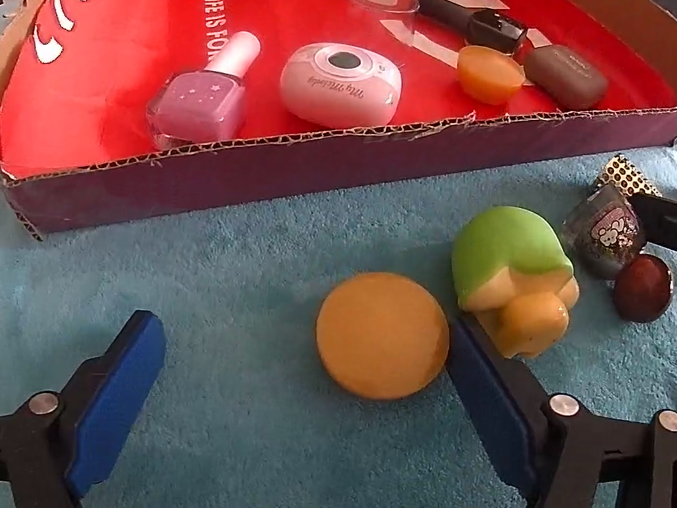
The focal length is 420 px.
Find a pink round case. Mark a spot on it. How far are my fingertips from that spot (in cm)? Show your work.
Where the fingertips would meet: pixel (300, 314), depth: about 13.1 cm
Pink round case: pixel (339, 86), depth: about 15.9 cm
Ahead = object depth - fingertip depth = 15.9 - 13.1 = 2.8 cm
Right of the fingertips: about 1.5 cm
Down from the fingertips: about -8.2 cm
Distance = sqrt(ahead^2 + right^2 + down^2) = sqrt(2.8^2 + 1.5^2 + (-8.2)^2) = 8.8 cm
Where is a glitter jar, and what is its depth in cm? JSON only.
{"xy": [606, 235], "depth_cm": 12.4}
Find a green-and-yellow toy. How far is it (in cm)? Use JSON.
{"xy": [512, 276], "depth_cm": 10.5}
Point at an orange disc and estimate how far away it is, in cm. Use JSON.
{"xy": [383, 343], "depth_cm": 10.5}
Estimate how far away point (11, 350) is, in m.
0.110
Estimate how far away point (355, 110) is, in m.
0.159
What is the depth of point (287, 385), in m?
0.112
